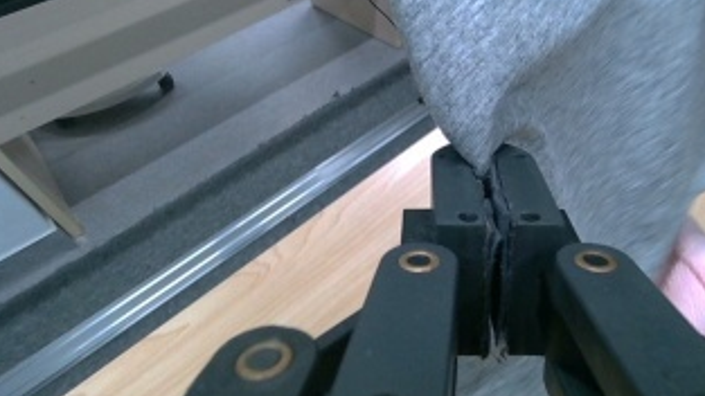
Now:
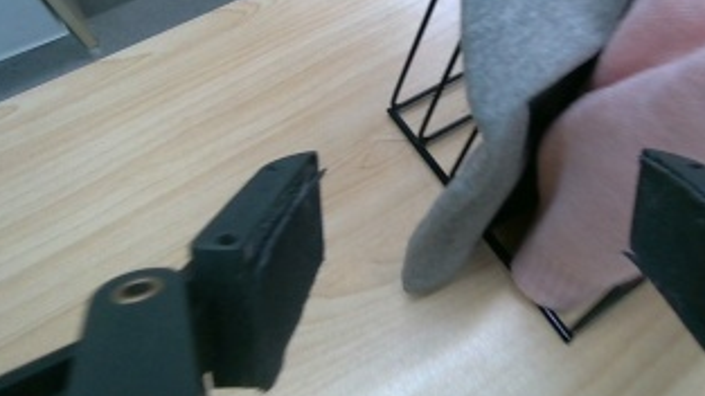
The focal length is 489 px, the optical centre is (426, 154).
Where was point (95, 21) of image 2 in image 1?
[79, 208]
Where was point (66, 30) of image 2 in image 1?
[53, 226]
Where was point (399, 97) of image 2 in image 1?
hidden
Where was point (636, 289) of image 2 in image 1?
out of view
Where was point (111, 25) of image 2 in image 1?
[96, 211]
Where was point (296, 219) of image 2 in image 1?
on the gripper
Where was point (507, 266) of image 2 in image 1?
out of view
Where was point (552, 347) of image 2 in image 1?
out of view
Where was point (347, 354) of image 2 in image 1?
out of view
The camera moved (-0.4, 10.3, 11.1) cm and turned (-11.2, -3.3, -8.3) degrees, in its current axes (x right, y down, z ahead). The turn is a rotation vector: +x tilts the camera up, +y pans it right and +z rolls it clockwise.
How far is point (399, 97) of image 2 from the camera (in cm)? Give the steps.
In image 1: hidden, so can't triangulate
Depth by eye: about 29.8 cm
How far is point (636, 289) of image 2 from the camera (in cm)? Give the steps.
In image 1: out of view, so can't triangulate
Depth by eye: about 22.6 cm
